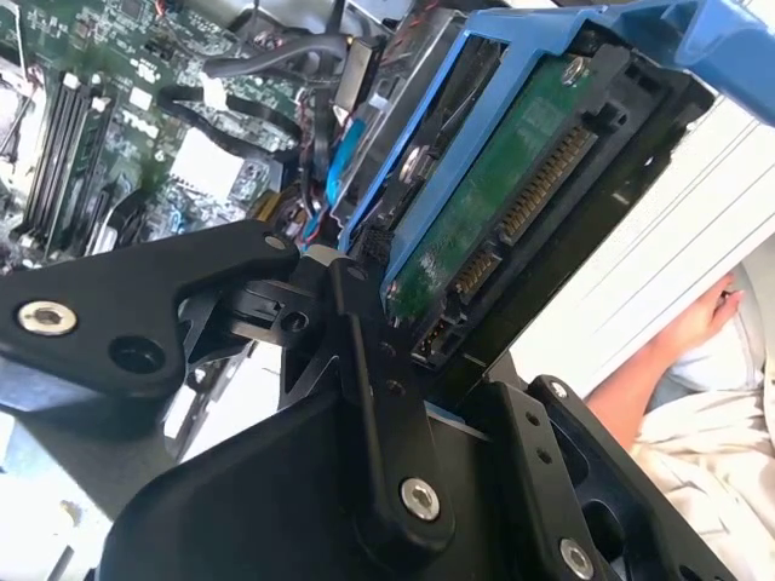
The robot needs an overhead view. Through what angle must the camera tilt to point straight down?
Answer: 34 degrees
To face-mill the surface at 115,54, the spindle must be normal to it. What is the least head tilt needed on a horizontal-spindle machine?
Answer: 85 degrees
